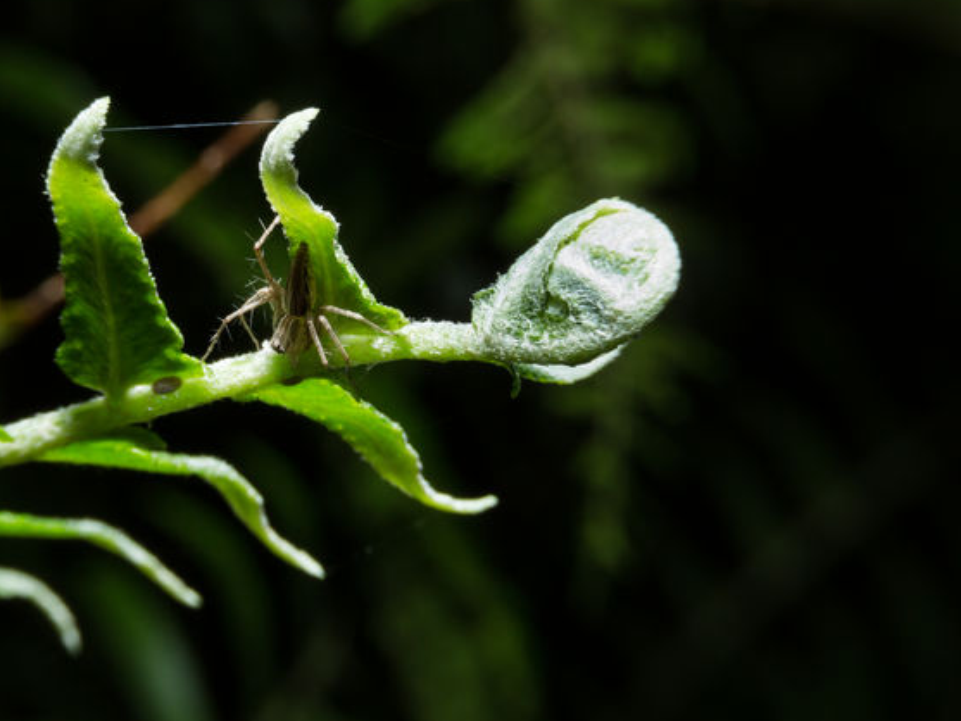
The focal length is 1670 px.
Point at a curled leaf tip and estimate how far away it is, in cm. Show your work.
Position in the image: (582, 287)
Endpoints: (487, 342), (672, 235)
Apparent size = sqrt((672 - 487)**2 + (342 - 235)**2) = 214 px
Physical size ~ 1.3 cm
Depth = focal length * physical size / apparent size = 1670 * 1.3 / 214 = 10.1 cm
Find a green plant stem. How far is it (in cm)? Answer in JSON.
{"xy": [57, 432], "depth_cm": 11.1}
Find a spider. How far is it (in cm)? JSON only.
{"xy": [292, 309], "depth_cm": 11.2}
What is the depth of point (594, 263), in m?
0.10
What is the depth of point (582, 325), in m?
0.10
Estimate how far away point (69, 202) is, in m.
0.11
